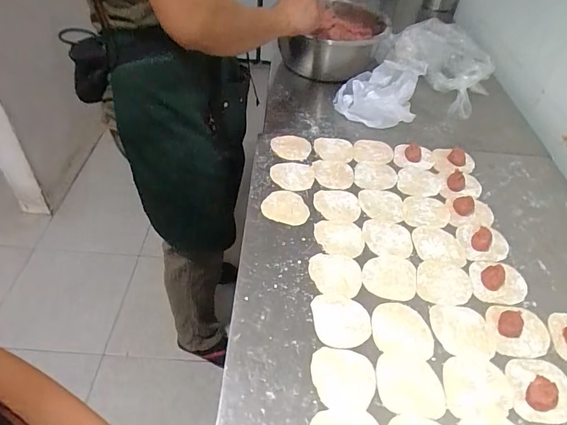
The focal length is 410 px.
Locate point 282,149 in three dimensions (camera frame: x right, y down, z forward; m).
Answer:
(-0.002, -0.120, 0.780)

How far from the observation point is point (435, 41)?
921 millimetres

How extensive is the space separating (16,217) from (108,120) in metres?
1.439

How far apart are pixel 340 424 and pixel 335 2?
0.917 m

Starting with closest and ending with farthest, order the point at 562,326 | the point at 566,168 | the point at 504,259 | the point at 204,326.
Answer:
the point at 562,326, the point at 504,259, the point at 566,168, the point at 204,326

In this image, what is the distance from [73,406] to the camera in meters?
0.327

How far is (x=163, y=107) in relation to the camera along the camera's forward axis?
80.2 cm

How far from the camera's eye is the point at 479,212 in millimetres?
694

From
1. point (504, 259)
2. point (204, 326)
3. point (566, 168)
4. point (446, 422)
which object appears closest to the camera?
point (446, 422)

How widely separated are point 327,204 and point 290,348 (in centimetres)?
26.7

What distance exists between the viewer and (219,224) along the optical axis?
3.275ft

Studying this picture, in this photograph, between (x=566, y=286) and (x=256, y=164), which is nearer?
(x=566, y=286)

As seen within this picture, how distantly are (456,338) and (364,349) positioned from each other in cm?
12.4

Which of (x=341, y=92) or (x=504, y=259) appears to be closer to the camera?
(x=504, y=259)

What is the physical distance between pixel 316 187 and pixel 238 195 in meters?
0.349

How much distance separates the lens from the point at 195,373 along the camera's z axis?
1263mm

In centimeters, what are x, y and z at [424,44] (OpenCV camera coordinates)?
(32.1, -38.3, 93.2)

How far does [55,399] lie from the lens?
32.2cm

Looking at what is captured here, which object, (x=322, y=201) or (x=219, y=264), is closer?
(x=322, y=201)

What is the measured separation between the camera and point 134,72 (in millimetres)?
749

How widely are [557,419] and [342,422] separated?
24.7 centimetres

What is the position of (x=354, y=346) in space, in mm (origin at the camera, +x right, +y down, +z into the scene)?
(90, 170, 523)

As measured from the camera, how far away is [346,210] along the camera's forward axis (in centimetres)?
68.8
